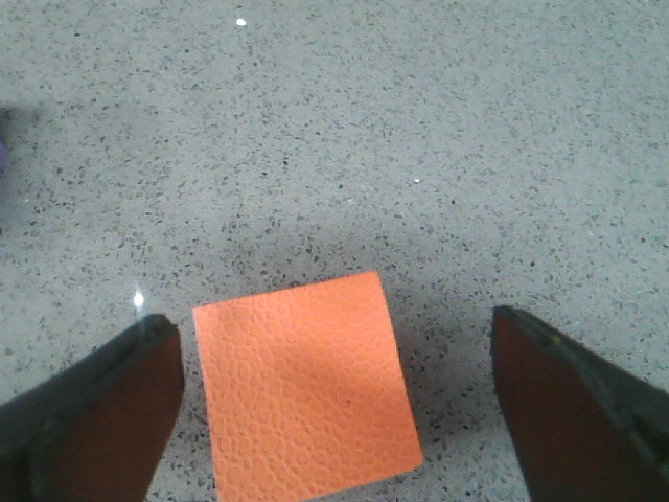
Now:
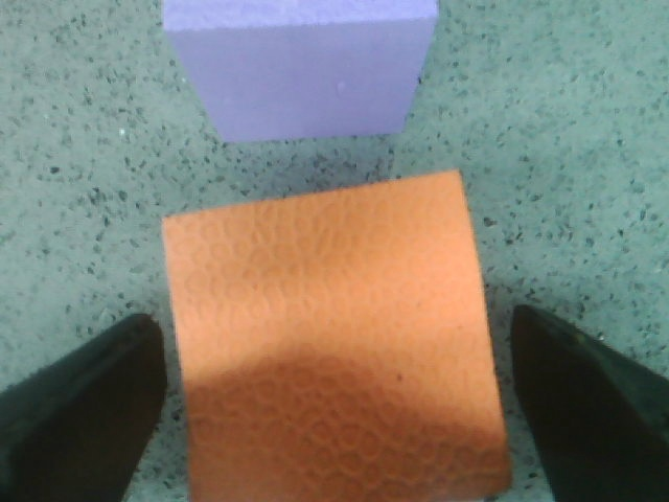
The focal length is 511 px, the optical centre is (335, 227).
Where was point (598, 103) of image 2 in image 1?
[134, 266]
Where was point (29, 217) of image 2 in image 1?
out of view
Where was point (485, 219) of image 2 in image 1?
[7, 349]
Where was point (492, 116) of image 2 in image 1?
[46, 266]
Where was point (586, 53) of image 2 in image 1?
[140, 226]
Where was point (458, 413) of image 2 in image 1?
moved
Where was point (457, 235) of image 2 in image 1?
moved
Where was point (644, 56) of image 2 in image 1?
[184, 234]
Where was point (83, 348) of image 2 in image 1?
on the gripper
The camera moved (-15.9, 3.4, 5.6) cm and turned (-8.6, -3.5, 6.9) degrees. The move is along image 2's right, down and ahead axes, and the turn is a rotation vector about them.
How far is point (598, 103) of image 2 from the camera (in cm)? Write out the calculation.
Match in image 1: (134, 266)
Lens distortion: small
With the camera's turn undone = (134, 266) rotated by (8.6, 3.5, -6.9) degrees = (171, 211)
Disparity in x = 171 - 598 = -427 px
Pixels from centre = 171 - 335 = -164 px
Depth = (focal length * move right - pixels from centre * move ahead) / disparity = (511 * (-15.9) - (-164) * 5.6) / (-427) = (-8124.9 - (-918.4)) / (-427) = -7206.5 / (-427) = 16.9 cm
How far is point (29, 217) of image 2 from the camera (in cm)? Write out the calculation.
Match in image 1: out of view, so can't triangulate
Depth: about 16.3 cm
